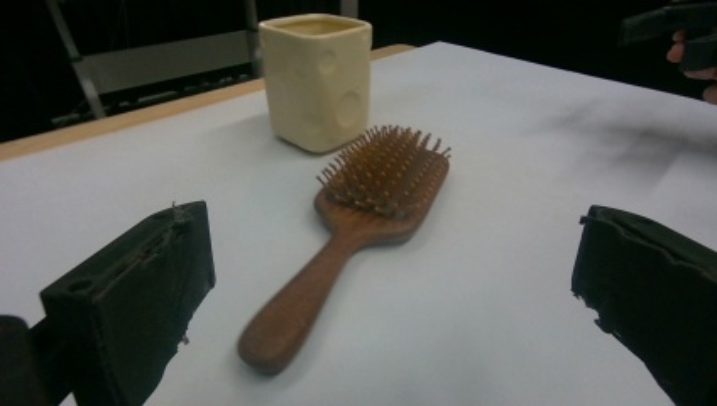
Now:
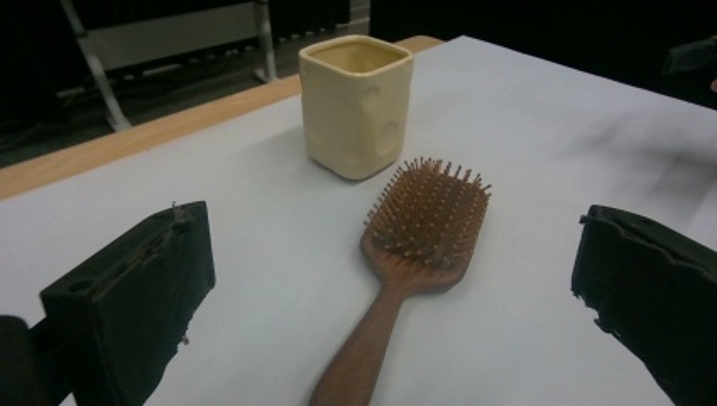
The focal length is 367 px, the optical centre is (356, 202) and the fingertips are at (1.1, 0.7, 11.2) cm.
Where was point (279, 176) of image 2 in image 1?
[245, 153]
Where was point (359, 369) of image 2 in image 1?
[297, 305]
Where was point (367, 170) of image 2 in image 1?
[330, 140]
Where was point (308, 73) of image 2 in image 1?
[267, 43]
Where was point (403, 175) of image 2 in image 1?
[360, 138]
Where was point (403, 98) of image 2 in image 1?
[363, 69]
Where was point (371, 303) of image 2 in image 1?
[319, 251]
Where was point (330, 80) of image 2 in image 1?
[288, 48]
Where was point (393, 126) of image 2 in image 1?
[354, 96]
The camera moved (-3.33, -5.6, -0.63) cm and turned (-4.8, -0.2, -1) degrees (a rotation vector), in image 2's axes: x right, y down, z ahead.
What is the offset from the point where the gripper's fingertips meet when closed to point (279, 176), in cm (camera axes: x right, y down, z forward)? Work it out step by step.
In image 1: (245, 153)
Lens distortion: small
Corrected for the turn = (245, 153) rotated by (4.8, 0.2, 1) degrees = (246, 119)
Disparity in y = 119 - 176 = -57 px
Pixels from centre = 119 - 202 = -83 px
Depth = (focal length · move down - pixels from centre · move ahead) / disparity = (367 · (-5.6) - (-83) · (-0.63)) / (-57) = (-2055.2 - 52.29) / (-57) = -2107.49 / (-57) = 37.0 cm
Right of the camera = (x - centre x) · depth / focal length = (279 - 356) · 37.0 / 367 = -7.8 cm
Down from the camera = (y - centre y) · depth / focal length = (176 - 202) · 37.0 / 367 = -2.6 cm
From the fingertips = (right, down, depth) - fingertips = (-7.8, -2.6, 37.0) - (1.1, 0.7, 11.2) = (-8.9, -3.3, 25.8) cm
If I closed now, would that point be between the fingertips? no
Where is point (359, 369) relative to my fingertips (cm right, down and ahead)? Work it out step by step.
In image 1: (297, 305)
Lens distortion: small
Corrected for the turn = (297, 305) rotated by (4.8, 0.2, 1) degrees = (298, 271)
Disparity in y = 271 - 369 = -98 px
Pixels from centre = 271 - 202 = 69 px
Depth = (focal length · move down - pixels from centre · move ahead) / disparity = (367 · (-5.6) - 69 · (-0.63)) / (-98) = (-2055.2 - (-43.47)) / (-98) = -2011.73 / (-98) = 20.5 cm
Right of the camera = (x - centre x) · depth / focal length = (359 - 356) · 20.5 / 367 = 0.2 cm
Down from the camera = (y - centre y) · depth / focal length = (369 - 202) · 20.5 / 367 = 9.3 cm
From the fingertips = (right, down, depth) - fingertips = (0.2, 9.3, 20.5) - (1.1, 0.7, 11.2) = (-0.9, 8.6, 9.3) cm
If I closed now, would that point be between the fingertips? no
